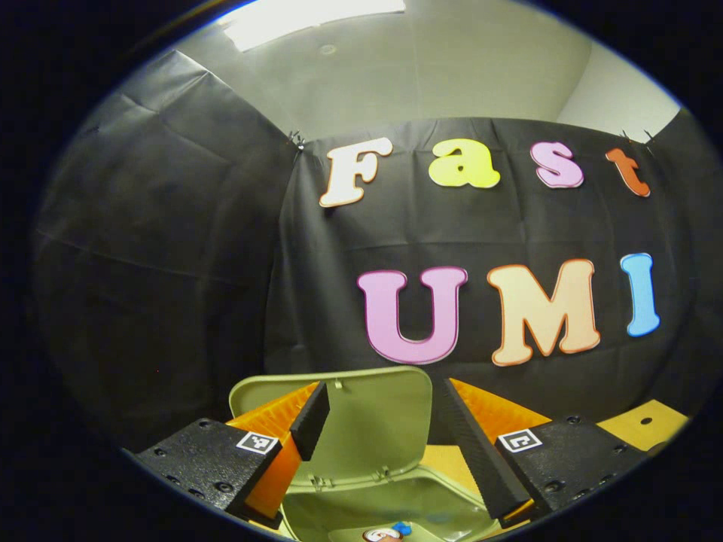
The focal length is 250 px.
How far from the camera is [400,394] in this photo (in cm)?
18.7

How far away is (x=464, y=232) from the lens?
1.925 feet

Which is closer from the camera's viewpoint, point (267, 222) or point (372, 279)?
point (372, 279)

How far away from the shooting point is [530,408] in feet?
1.370

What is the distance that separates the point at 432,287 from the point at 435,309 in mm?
66

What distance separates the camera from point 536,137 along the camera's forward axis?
54.1 centimetres

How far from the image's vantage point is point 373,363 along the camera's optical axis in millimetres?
612

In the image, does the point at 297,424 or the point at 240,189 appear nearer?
the point at 297,424

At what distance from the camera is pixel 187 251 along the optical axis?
0.441 meters

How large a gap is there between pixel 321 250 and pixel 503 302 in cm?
54.9

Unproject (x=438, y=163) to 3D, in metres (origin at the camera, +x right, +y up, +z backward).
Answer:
(0.239, 0.396, -0.667)

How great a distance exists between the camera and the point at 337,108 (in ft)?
4.080

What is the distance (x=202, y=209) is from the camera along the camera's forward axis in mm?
477

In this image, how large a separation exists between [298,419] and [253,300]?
0.633 metres

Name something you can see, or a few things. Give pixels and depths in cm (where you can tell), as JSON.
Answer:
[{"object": "raised lid", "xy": [357, 422], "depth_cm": 17.6}, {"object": "pop can", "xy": [380, 535]}]

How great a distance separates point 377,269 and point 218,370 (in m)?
0.540

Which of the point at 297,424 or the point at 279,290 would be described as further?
the point at 279,290

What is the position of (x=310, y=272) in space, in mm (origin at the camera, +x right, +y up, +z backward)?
(-159, -6, -732)
